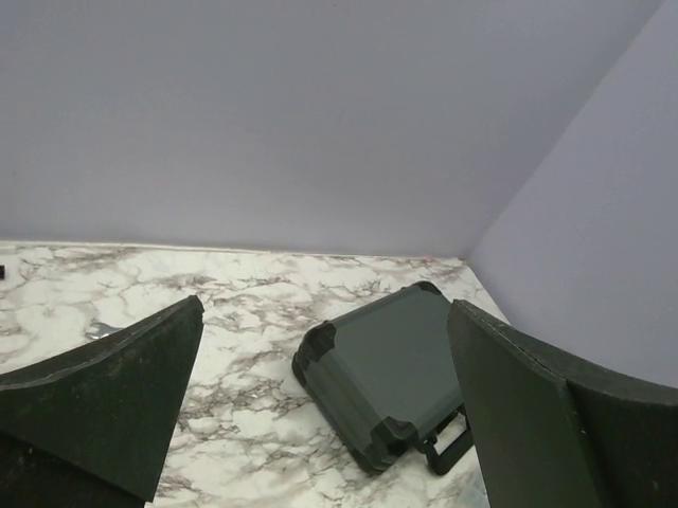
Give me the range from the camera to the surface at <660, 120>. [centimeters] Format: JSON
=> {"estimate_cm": 74.3}
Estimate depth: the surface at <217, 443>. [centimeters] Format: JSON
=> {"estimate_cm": 54.0}
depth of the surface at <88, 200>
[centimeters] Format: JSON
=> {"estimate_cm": 65.1}
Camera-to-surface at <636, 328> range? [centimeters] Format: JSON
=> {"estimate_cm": 76.9}
